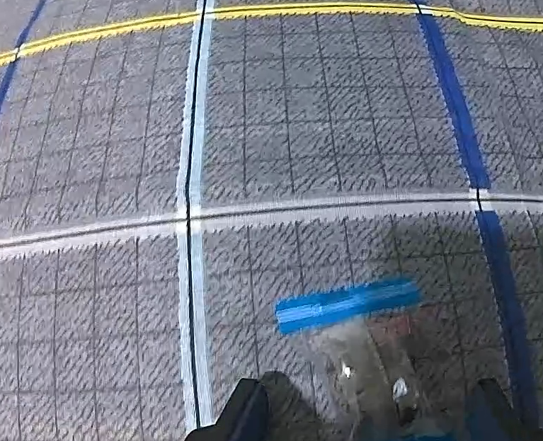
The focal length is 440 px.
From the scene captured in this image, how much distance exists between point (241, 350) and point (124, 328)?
39 millimetres

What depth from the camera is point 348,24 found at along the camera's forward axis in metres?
0.184

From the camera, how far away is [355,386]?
0.117 metres

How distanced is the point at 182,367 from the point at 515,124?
0.518 feet

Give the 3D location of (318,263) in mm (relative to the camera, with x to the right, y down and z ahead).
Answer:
(15, 14, 139)

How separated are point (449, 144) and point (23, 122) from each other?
0.181 m

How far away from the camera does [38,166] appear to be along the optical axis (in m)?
0.160

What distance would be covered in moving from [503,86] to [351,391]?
0.145m

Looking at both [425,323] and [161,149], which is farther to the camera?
[161,149]

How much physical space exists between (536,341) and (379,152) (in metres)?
0.088

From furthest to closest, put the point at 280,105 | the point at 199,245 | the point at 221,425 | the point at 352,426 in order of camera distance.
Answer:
the point at 280,105, the point at 199,245, the point at 352,426, the point at 221,425

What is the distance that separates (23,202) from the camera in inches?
6.07

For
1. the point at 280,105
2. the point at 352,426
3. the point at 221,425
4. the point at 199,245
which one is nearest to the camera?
the point at 221,425

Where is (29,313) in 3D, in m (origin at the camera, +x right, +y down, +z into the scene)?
(-0.088, 0.029, 0.136)

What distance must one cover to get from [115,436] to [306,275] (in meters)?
0.081

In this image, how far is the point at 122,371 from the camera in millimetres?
128

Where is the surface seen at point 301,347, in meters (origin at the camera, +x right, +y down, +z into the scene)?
(0.008, 0.038, 0.128)

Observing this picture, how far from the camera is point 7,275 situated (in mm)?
142

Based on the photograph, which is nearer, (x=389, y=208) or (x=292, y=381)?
(x=292, y=381)

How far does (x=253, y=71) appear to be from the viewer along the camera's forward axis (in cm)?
17.4

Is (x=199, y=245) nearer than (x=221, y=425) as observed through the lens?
No

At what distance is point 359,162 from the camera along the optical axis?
15.3 cm

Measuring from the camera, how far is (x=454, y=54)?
0.576 ft
